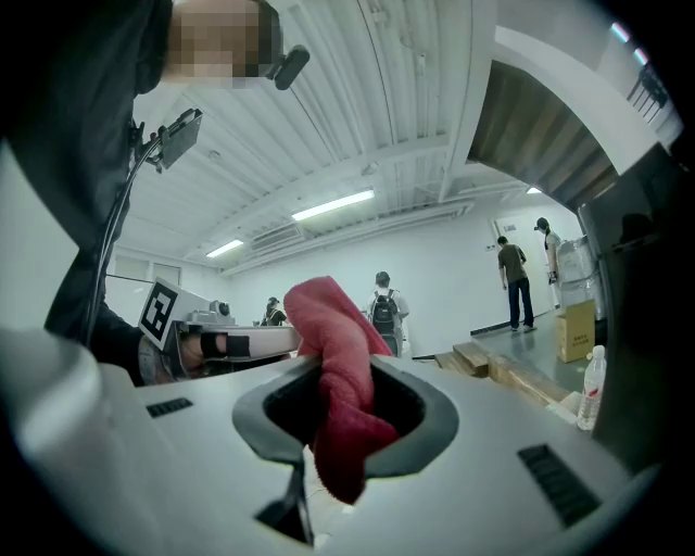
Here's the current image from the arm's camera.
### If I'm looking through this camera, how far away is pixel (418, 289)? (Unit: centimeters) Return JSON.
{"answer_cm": 285.4}

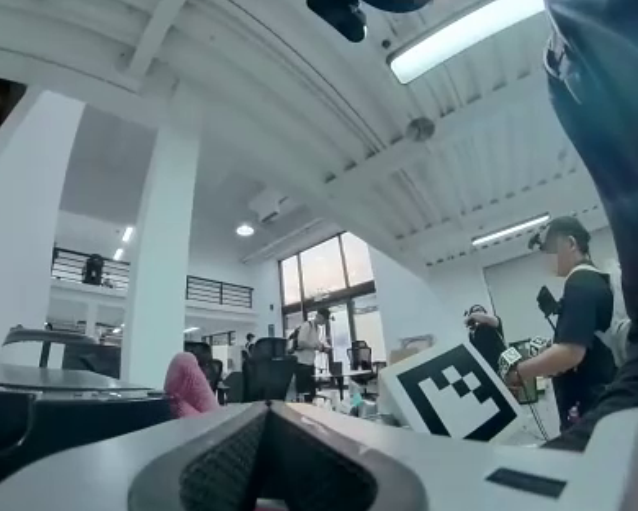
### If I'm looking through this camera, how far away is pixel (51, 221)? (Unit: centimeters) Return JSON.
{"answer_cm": 202.5}

